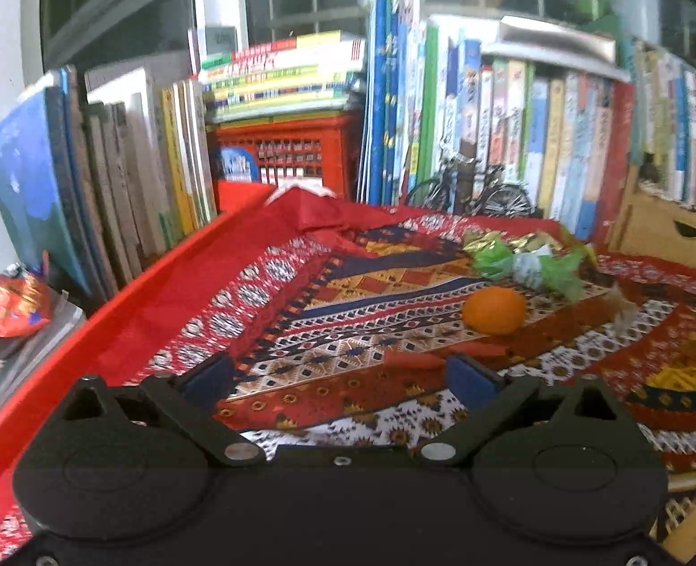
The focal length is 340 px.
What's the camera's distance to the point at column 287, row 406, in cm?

That's 21.3cm.

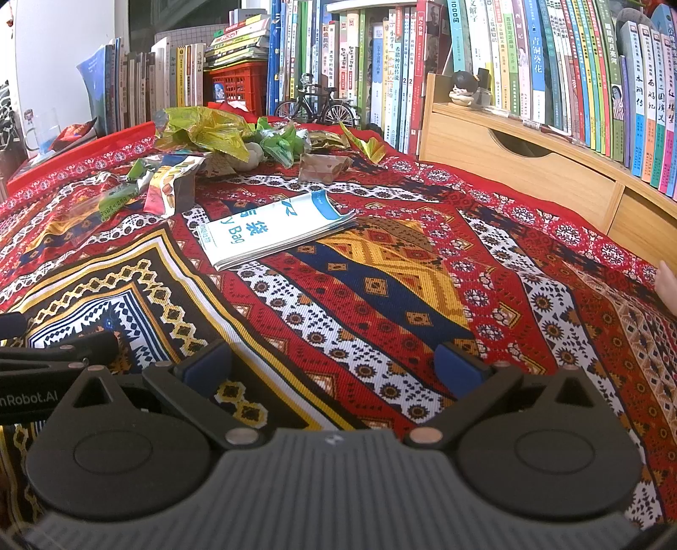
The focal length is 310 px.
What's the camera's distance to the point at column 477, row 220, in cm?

That's 27.3cm.

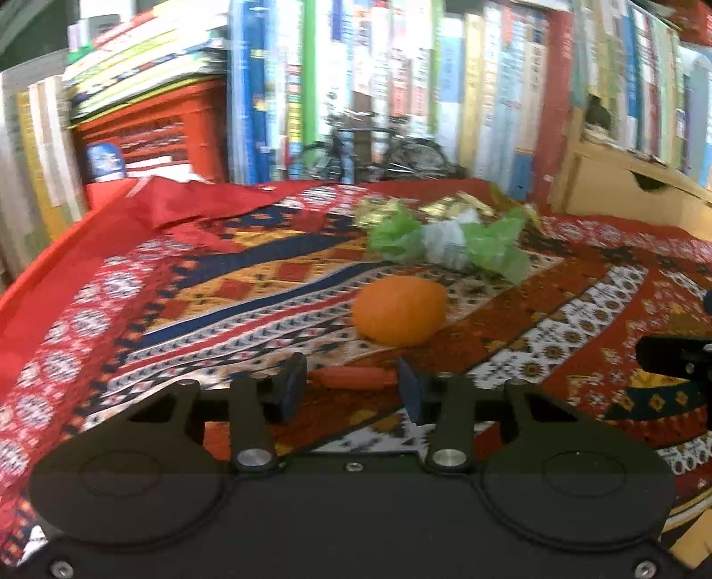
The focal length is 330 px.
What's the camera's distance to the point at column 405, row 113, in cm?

That's 32.0cm.

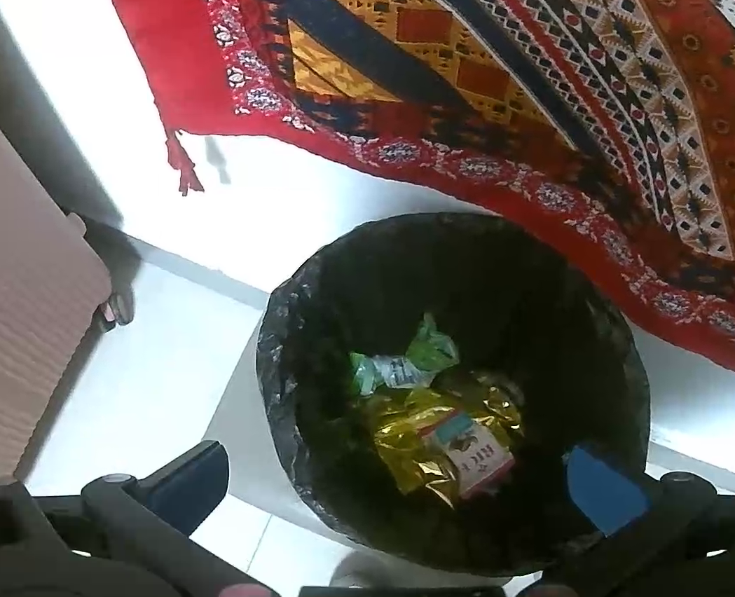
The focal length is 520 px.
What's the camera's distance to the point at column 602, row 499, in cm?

That's 10.9cm.

